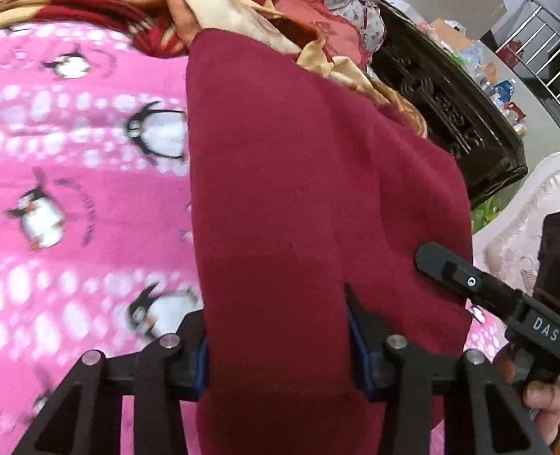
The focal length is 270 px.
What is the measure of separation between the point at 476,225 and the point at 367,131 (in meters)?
1.729

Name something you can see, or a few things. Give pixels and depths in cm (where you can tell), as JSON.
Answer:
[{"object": "white upholstered chair", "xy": [516, 241]}, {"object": "dark red fleece garment", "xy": [314, 189]}, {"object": "pink penguin-print blanket", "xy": [60, 199], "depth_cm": 14.7}, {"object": "dark carved cabinet", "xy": [448, 110], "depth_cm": 88.1}]

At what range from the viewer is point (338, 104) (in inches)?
5.82

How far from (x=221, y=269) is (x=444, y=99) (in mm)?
1184

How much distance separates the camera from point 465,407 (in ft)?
0.163

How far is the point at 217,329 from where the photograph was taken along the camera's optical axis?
0.081 meters

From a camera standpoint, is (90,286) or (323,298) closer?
(323,298)

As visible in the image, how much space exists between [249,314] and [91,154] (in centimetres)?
17.3

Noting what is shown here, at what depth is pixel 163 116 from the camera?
19.1 cm

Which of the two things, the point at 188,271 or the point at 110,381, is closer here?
the point at 110,381

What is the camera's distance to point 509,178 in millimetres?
898

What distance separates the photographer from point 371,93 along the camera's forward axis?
478 millimetres

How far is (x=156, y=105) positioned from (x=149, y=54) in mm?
76

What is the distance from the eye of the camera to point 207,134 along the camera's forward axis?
0.346ft

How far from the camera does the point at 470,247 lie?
147 mm

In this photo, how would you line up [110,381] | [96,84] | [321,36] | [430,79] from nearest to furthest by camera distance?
1. [110,381]
2. [96,84]
3. [321,36]
4. [430,79]

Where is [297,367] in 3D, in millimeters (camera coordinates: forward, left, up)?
(76, -5, -43)

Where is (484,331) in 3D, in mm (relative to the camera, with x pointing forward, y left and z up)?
(368, -370, -193)
